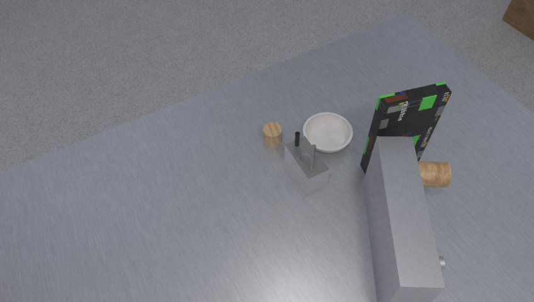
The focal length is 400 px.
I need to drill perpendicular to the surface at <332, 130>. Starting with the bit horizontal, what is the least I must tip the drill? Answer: 90°.
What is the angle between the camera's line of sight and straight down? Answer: 36°.
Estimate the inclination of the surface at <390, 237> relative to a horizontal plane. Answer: 88°.
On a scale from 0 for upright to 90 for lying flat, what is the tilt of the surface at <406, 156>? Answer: 90°.
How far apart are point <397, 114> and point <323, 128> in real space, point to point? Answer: 7in.
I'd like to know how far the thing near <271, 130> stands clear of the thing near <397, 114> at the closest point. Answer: 6in.
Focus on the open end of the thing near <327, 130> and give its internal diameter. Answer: 3in.
